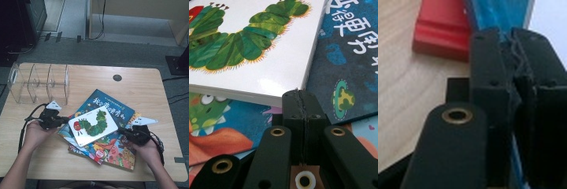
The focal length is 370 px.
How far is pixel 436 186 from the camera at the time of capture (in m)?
0.06

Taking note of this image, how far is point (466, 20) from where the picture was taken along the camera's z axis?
0.447 ft

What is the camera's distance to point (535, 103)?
0.08 metres

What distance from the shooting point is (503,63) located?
86mm

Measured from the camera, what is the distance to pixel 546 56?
3.42 inches

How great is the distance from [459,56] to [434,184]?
0.280 ft

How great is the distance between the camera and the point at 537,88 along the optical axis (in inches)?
2.97

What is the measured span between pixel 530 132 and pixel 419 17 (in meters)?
0.07

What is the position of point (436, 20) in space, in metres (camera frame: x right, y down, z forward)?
(-0.014, -0.027, 0.134)

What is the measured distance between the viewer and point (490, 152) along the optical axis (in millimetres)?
80

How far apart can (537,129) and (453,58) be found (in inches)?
2.72

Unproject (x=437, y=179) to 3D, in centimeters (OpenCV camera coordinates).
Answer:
(-0.5, 1.3, 5.8)

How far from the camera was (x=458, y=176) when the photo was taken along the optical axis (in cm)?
5.9

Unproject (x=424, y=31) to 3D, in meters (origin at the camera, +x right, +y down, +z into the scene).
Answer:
(-0.018, -0.023, 0.133)

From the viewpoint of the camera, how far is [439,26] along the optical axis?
13.4cm

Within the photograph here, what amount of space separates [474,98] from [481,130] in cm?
1.1

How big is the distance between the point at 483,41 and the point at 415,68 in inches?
2.02
